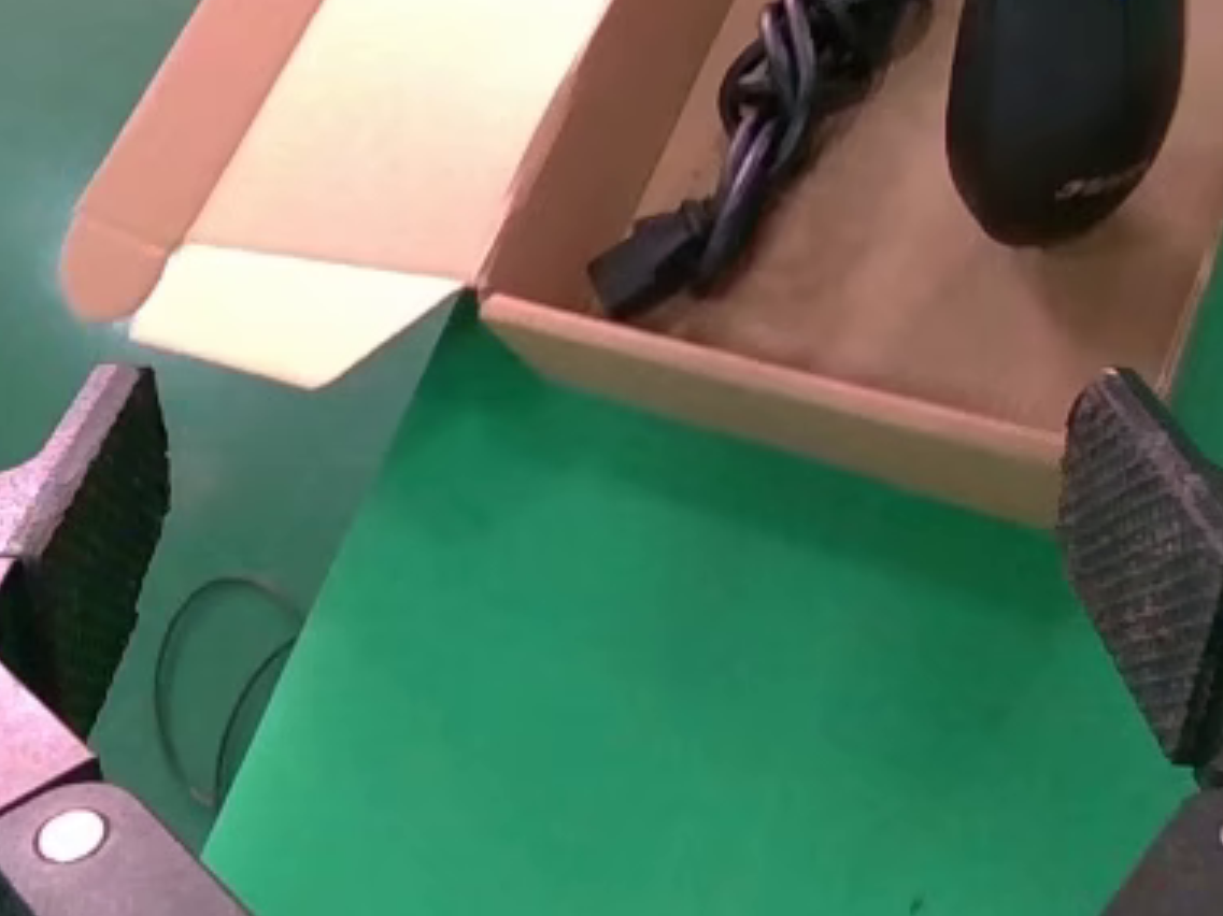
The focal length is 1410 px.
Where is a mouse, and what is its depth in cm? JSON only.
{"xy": [1063, 95], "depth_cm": 31.7}
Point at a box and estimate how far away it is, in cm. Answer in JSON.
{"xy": [427, 111], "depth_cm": 46.5}
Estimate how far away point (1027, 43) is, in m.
0.317
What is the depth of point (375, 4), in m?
0.501
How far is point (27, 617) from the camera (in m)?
0.119
